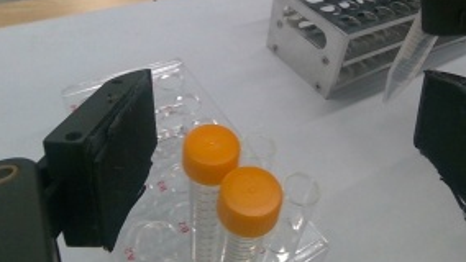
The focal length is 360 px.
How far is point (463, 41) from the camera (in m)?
0.447
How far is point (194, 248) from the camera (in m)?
0.151
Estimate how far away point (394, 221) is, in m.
0.247
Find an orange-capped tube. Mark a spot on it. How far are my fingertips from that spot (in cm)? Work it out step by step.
Where the fingertips would meet: at (280, 91), depth ≈ 11.2 cm
Orange-capped tube: at (250, 195), depth ≈ 11.3 cm
Ahead = object depth - fingertip depth = 11.3 - 11.2 = 0.1 cm
Right of the fingertips ≈ -0.9 cm
Down from the fingertips ≈ 3.3 cm
Distance = sqrt(ahead^2 + right^2 + down^2) = sqrt(0.1^2 + (-0.9)^2 + 3.3^2) = 3.4 cm
